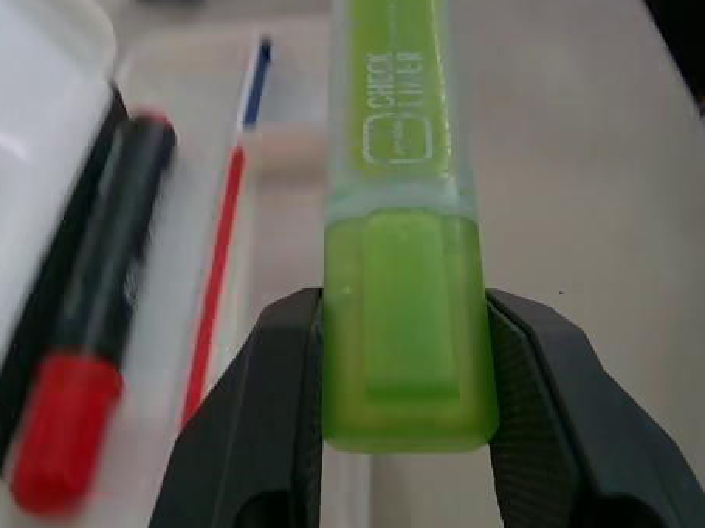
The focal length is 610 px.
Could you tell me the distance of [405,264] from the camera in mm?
97

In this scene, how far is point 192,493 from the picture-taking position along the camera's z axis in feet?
0.20

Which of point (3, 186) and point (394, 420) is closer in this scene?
point (394, 420)

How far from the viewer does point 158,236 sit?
0.20m

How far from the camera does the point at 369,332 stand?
0.09 meters

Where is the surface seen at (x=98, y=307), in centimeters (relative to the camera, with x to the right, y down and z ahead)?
(-6.7, 1.1, 16.2)

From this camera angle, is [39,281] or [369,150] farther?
[39,281]

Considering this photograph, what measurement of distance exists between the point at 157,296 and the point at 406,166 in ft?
0.34

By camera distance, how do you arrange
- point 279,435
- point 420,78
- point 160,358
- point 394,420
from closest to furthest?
point 279,435 < point 394,420 < point 420,78 < point 160,358

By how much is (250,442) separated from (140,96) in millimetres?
216

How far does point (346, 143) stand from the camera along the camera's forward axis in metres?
0.11

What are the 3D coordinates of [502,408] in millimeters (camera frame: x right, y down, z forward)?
(21, 20, 86)

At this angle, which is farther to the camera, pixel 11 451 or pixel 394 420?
pixel 11 451

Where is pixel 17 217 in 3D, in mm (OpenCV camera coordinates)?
(-96, -13, 175)

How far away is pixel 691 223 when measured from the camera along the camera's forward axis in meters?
0.18

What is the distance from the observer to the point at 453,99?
0.12m

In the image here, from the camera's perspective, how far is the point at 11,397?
0.15m

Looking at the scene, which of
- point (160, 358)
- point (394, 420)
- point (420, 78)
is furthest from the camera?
point (160, 358)

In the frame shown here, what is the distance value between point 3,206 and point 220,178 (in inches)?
2.64

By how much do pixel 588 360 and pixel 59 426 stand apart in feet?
0.39

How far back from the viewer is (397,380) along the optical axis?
87mm

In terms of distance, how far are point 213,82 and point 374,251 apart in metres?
0.18

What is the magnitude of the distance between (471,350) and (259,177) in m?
0.14
